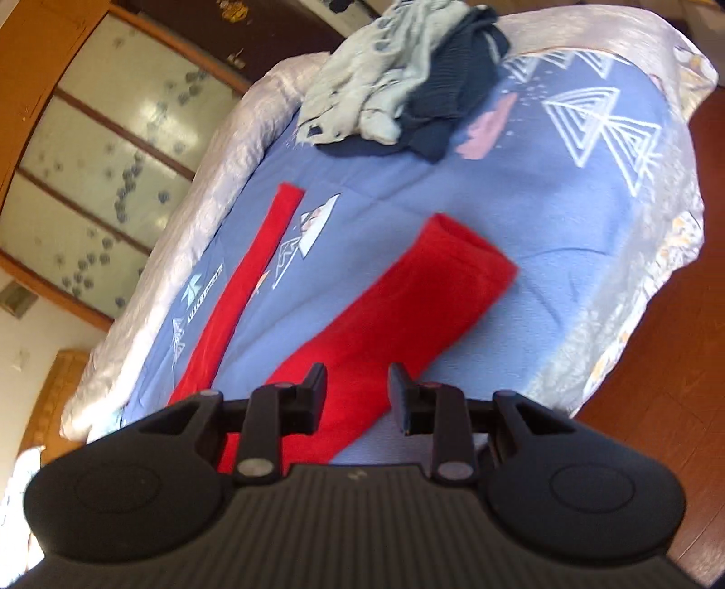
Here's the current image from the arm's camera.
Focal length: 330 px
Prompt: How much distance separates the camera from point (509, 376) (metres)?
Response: 0.152

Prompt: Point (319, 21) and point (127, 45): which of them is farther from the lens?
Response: point (319, 21)

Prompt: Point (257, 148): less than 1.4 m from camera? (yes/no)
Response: yes

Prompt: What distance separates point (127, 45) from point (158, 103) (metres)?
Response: 0.535

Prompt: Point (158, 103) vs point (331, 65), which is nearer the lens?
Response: point (331, 65)

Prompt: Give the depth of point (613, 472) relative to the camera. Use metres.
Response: 0.045

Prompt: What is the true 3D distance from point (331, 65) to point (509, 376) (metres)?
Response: 0.426

